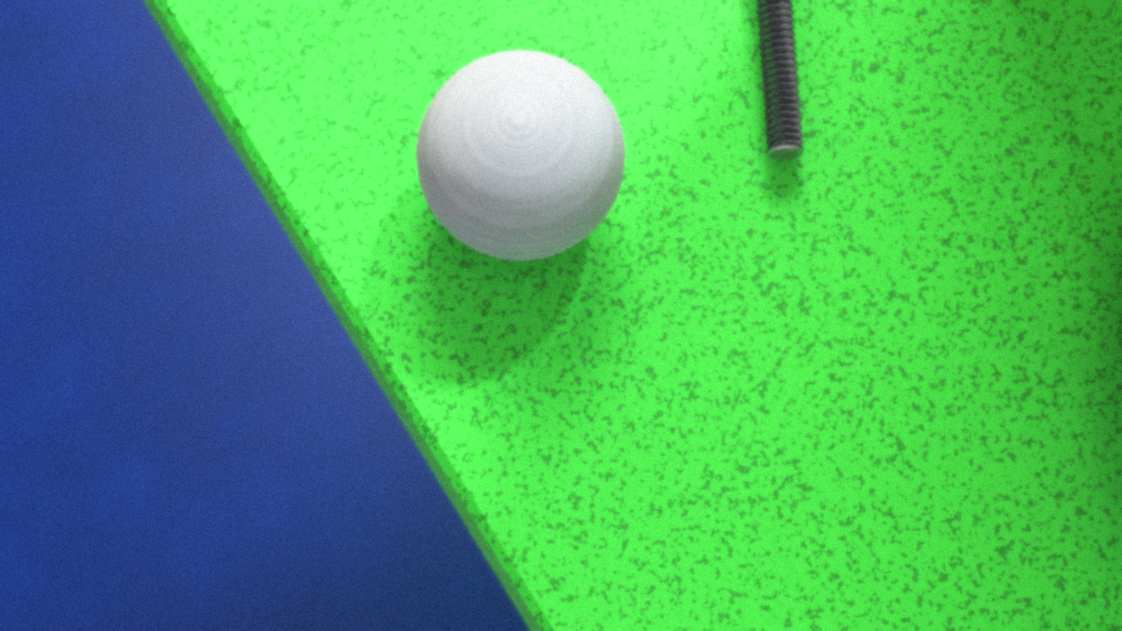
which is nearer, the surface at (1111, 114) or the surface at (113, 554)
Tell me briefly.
Closer: the surface at (1111, 114)
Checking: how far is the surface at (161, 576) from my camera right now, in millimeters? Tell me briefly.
Roughly 1298 millimetres from the viewpoint.
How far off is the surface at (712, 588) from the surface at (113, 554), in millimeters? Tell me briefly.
Just about 807 millimetres.
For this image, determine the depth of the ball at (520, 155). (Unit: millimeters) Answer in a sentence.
I'd estimate 520 millimetres.
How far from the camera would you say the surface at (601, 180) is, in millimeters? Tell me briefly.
529 millimetres or so.
